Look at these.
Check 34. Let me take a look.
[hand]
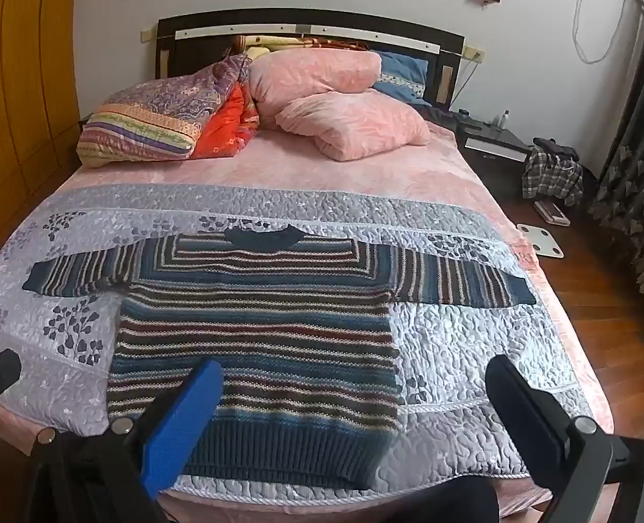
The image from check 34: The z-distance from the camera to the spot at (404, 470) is 35.8cm.
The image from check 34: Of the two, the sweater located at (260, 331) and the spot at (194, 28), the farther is the spot at (194, 28).
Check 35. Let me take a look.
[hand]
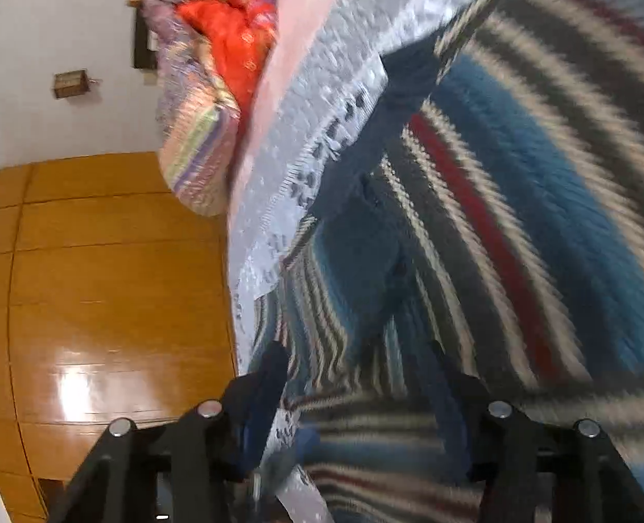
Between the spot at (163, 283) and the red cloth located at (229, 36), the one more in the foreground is the red cloth located at (229, 36).
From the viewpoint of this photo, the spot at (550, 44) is 8.8cm away.
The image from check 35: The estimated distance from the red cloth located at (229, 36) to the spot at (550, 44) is 68.0cm.
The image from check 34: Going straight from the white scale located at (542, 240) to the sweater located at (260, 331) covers 185.7cm.
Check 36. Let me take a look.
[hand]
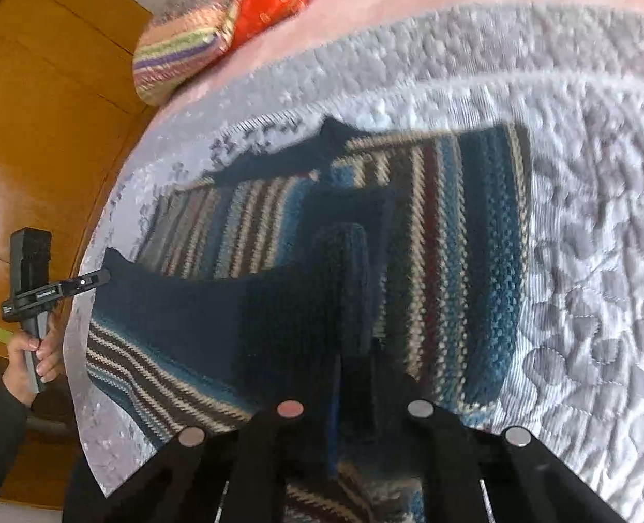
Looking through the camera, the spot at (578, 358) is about 11.8cm away.
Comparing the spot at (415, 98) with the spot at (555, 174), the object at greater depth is the spot at (415, 98).
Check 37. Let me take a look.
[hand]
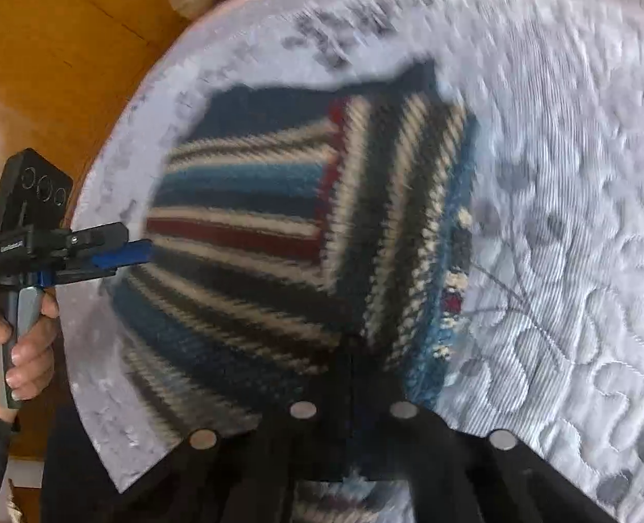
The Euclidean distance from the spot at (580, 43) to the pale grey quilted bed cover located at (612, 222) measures 17.4cm.
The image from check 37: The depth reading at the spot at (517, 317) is 13.8cm.
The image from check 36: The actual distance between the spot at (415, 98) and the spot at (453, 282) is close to 18.4cm.
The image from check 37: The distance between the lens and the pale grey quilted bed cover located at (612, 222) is 12.3cm.
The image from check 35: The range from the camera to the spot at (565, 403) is 9.9cm.
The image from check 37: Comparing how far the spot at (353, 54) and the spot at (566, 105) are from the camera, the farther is the spot at (353, 54).
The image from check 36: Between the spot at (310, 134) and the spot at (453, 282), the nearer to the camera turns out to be the spot at (453, 282).
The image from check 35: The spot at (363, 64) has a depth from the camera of 25.7cm.
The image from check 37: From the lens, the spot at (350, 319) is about 13.5cm away.
